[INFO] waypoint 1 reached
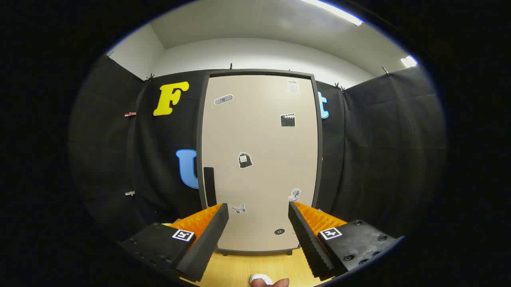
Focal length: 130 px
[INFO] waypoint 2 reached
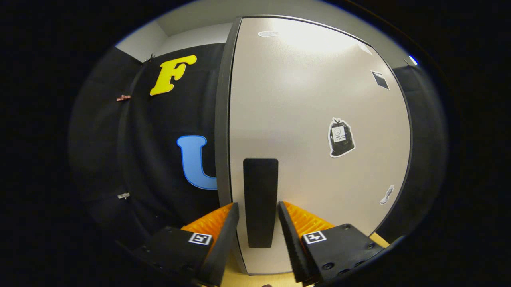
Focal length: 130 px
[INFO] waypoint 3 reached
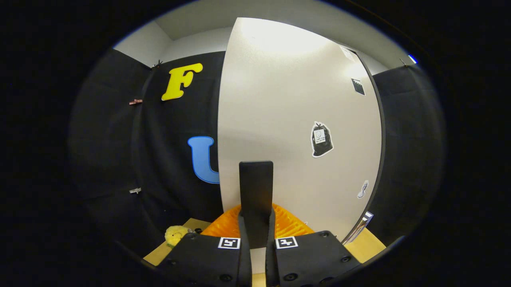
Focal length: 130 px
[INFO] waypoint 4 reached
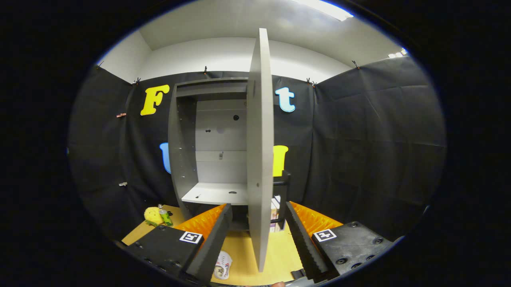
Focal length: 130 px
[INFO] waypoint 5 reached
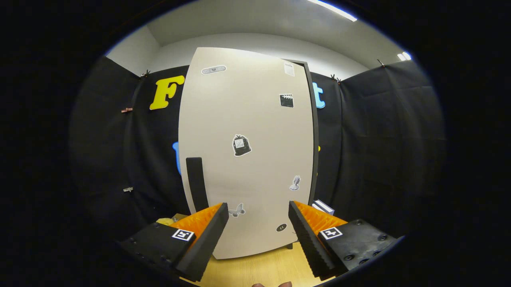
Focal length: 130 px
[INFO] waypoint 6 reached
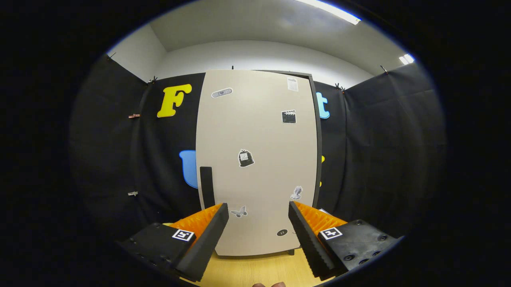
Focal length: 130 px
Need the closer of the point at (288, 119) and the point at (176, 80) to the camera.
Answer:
The point at (288, 119) is closer.
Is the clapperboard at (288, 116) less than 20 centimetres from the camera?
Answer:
No
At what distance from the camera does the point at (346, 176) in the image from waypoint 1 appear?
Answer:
The point at (346, 176) in the image from waypoint 1 sits about 90.4 centimetres away.
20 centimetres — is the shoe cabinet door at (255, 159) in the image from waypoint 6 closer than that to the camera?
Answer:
No
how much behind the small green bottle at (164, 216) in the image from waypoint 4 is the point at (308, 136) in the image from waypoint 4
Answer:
That's about 58.7 centimetres.
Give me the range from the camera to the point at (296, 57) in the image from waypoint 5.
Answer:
Close to 91.9 centimetres.
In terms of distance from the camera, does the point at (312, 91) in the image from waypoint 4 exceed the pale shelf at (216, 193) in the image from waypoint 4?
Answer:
Yes
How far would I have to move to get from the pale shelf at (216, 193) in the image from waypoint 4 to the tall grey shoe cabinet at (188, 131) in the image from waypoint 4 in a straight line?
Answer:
Just about 41.1 centimetres.
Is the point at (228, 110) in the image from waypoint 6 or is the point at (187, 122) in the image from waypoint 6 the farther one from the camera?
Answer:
The more distant is the point at (187, 122) in the image from waypoint 6.
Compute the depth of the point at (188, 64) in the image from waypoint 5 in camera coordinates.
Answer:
The camera is 83.0 centimetres from the point at (188, 64) in the image from waypoint 5.
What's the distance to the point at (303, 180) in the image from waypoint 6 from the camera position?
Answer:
Estimated at 37.3 centimetres.
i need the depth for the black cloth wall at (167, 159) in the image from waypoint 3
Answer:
I'd say 65.5 centimetres.
